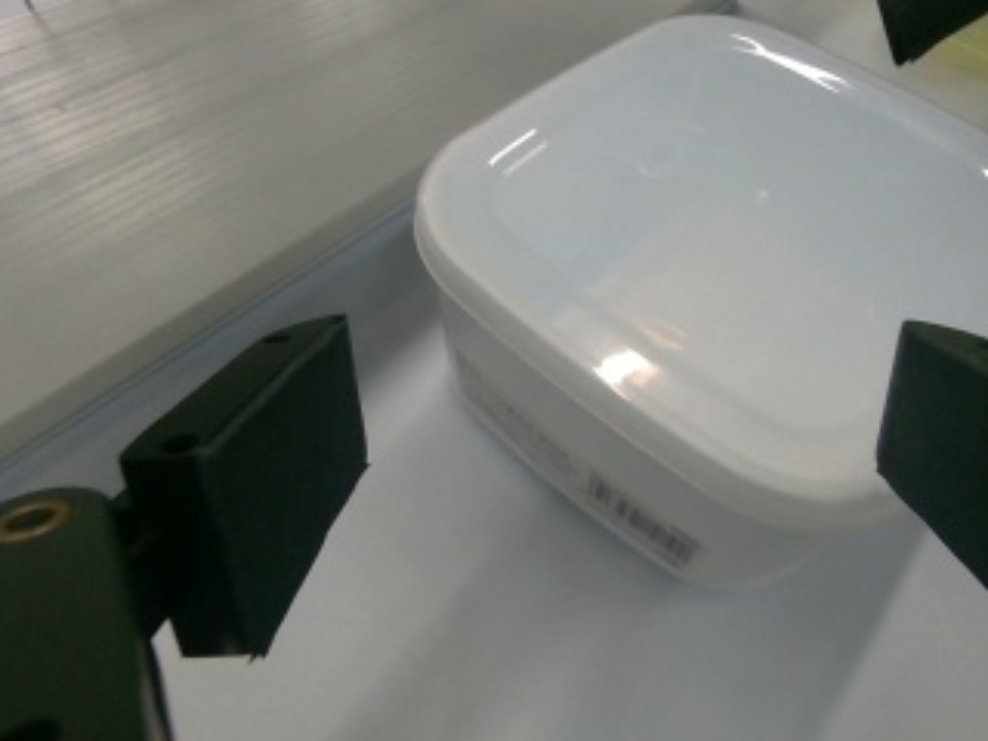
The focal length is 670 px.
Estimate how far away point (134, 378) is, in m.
0.169
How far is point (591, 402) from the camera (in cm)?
11.6
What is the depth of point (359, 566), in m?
0.155
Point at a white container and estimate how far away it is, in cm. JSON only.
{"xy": [699, 220], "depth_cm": 14.3}
